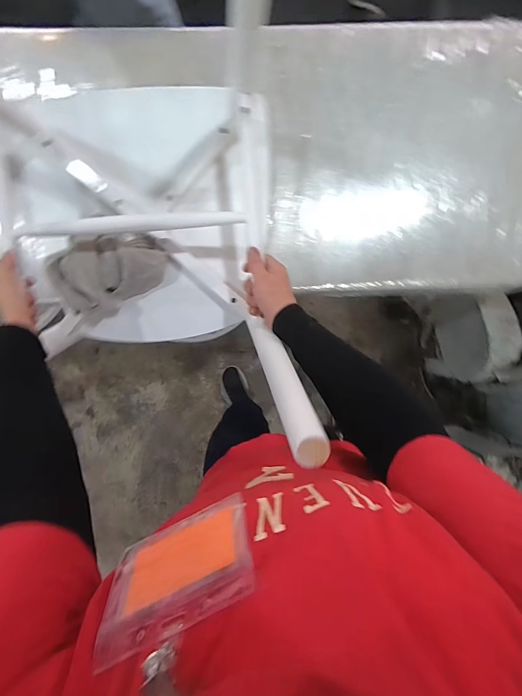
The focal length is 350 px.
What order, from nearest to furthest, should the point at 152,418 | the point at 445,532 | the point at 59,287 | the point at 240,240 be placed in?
1. the point at 445,532
2. the point at 59,287
3. the point at 240,240
4. the point at 152,418

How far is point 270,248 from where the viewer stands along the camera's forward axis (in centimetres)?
69.1

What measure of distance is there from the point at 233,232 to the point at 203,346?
0.750 meters

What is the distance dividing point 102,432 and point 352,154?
1.313 metres

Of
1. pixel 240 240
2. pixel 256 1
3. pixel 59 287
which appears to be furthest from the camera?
pixel 240 240

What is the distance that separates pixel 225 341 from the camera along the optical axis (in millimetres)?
1374

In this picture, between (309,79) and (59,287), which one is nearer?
(59,287)

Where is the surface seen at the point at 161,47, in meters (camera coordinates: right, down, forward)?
(-0.187, -0.567, 0.666)

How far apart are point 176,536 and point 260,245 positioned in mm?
546

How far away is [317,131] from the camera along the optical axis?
691 millimetres

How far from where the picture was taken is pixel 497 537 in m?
0.214

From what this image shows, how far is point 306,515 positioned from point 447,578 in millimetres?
86

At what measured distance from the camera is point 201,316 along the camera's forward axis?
0.674m

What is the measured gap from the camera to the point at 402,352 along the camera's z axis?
1403mm

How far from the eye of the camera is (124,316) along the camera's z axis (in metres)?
0.660

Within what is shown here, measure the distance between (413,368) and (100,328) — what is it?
3.821 feet

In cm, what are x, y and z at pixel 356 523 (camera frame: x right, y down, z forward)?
(6.1, 11.2, 22.6)

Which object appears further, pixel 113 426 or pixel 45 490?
pixel 113 426

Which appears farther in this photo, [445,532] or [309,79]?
[309,79]

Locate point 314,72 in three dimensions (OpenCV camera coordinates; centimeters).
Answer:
(10.5, -53.7, 68.9)

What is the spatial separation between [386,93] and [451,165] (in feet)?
0.628

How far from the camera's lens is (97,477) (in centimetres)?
145.5

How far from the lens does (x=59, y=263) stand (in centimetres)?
59.4
